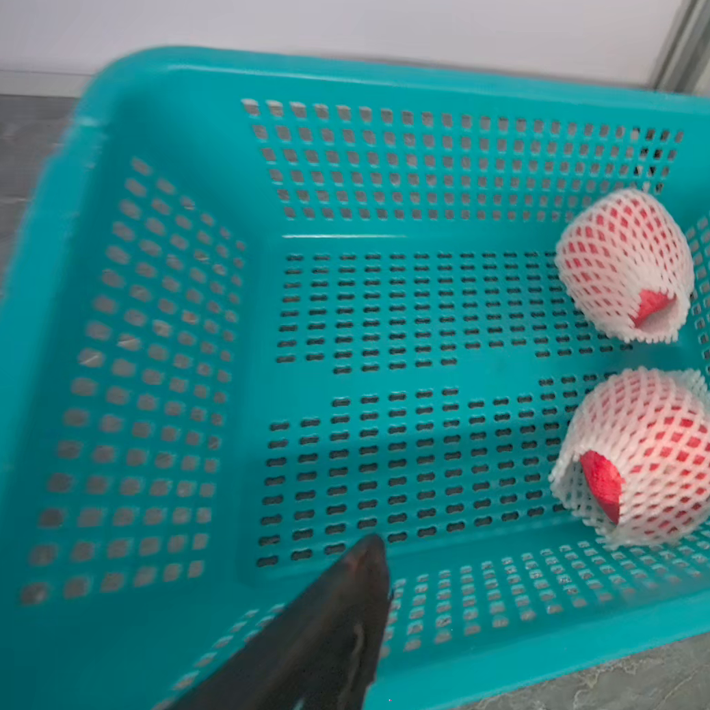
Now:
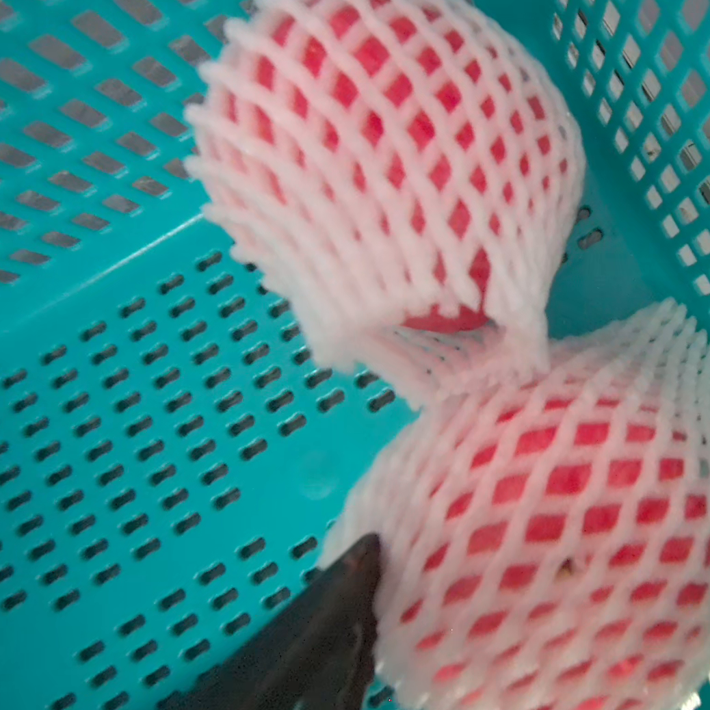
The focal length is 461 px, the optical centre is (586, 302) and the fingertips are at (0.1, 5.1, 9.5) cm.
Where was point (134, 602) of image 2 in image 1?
[376, 387]
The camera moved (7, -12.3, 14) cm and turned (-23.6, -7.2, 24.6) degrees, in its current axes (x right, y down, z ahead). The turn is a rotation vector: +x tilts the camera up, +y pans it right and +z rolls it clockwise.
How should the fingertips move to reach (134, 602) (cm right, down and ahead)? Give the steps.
Match in image 1: (376, 387)
Lens distortion: small
With the camera's turn undone = (376, 387) rotated by (23.6, 7.2, -24.6) degrees = (457, 264)
Shift in y = 264 − 602 = -338 px
Pixels from centre = 264 − 302 = -38 px
Depth = (focal length × move down − pixels from centre × move ahead) / shift = (461 × (-12.3) − (-38) × 14) / (-338) = (-5670.3 − (-532)) / (-338) = -5138.3 / (-338) = 15.2 cm
Right of the camera ≈ -15.0 cm
Down from the camera ≈ 9.3 cm
From the fingertips = (right, down, depth) − fingertips = (-15.0, 9.3, 15.2) − (0.1, 5.1, 9.5) = (-15.1, 4.2, 5.7) cm
If I closed now, would that point be between the fingertips? no
